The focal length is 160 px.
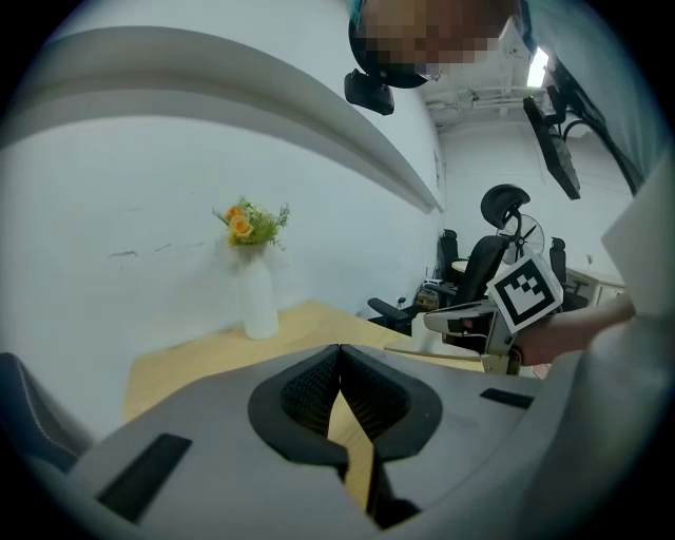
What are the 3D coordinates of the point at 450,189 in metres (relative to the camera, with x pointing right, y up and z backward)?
(2.094, 1.442, -2.387)

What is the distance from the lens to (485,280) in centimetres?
40.7

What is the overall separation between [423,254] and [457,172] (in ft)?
6.40

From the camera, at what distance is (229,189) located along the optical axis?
14.18 inches

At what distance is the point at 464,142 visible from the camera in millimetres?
2017

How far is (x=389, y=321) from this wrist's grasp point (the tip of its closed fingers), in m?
0.70

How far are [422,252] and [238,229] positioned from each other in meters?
2.06

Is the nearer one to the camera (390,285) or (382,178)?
(382,178)

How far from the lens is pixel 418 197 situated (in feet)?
5.21

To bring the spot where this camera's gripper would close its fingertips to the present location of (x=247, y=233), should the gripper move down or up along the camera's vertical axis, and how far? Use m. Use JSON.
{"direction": "up", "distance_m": 0.120}

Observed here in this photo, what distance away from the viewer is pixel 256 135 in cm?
37.8

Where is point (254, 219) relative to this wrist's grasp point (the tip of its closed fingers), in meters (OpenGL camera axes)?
(-0.177, 0.152, -0.190)

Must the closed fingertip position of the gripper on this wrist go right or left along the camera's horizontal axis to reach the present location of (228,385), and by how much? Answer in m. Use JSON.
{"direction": "left", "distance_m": 0.057}

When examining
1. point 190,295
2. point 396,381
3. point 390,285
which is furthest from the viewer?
point 390,285

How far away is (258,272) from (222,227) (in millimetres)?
174

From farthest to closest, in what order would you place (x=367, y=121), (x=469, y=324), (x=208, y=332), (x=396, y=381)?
(x=367, y=121) → (x=208, y=332) → (x=469, y=324) → (x=396, y=381)

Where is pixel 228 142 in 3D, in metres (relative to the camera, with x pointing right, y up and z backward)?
(-0.304, 0.351, -0.326)

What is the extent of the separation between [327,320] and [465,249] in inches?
119.02

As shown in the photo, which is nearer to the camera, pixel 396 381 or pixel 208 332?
pixel 396 381

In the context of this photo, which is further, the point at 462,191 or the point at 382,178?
the point at 462,191

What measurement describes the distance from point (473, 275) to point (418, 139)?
1.34 meters

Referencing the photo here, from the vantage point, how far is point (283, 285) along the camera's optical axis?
0.53 m

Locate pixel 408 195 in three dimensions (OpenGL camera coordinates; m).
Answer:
(0.676, 0.680, -1.352)

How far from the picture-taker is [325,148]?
585 mm

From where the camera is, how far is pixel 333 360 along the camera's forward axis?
0.314 feet

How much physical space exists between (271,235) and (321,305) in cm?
31.9

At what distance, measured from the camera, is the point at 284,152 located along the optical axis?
0.46m
